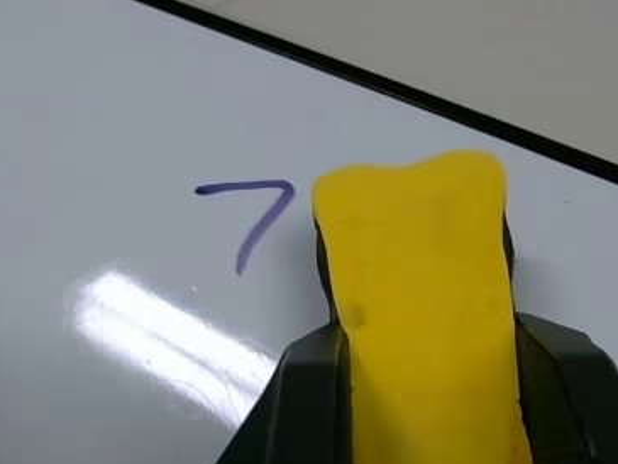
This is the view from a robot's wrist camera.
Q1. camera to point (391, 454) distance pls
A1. The estimated depth of point (391, 454) from the camera is 90 mm.

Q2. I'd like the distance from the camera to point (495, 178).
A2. Along the camera's viewing axis, point (495, 178) is 112 mm out.

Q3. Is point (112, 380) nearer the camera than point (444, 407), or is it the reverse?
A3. Of point (112, 380) and point (444, 407), the camera is closer to point (444, 407).

